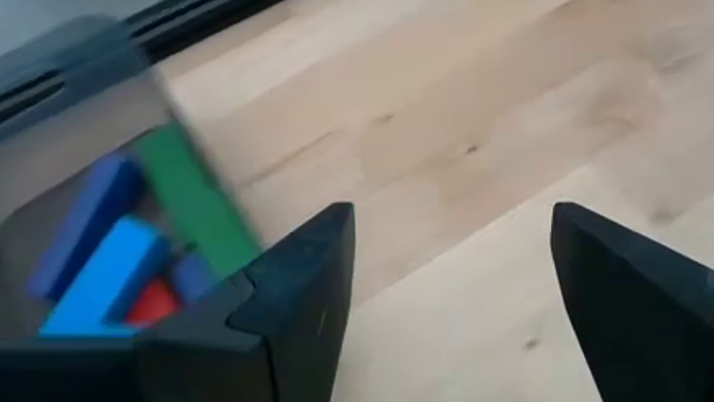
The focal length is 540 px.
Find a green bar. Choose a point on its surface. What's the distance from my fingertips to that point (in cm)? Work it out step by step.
Where the fingertips would meet: pixel (448, 232), depth ≈ 11.0 cm
Green bar: pixel (209, 224), depth ≈ 25.1 cm
Forward = object depth - fingertip depth = 25.1 - 11.0 = 14.1 cm
Right of the fingertips ≈ -10.0 cm
Down from the fingertips ≈ 2.1 cm
Distance = sqrt(forward^2 + right^2 + down^2) = sqrt(14.1^2 + (-10.0)^2 + 2.1^2) = 17.4 cm
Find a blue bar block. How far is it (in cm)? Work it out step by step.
Pixel: (111, 191)
Edges: (51, 299), (128, 160)
Span in pixels = sqrt((128 - 51)^2 + (299 - 160)^2) = 159 px
True span ≈ 7.4 cm
Distance from the camera = focal length * true span / span in pixels = 540 * 7.4 / 159 = 25.1 cm
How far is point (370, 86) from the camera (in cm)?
31.8
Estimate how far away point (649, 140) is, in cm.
28.0
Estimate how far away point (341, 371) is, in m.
0.237
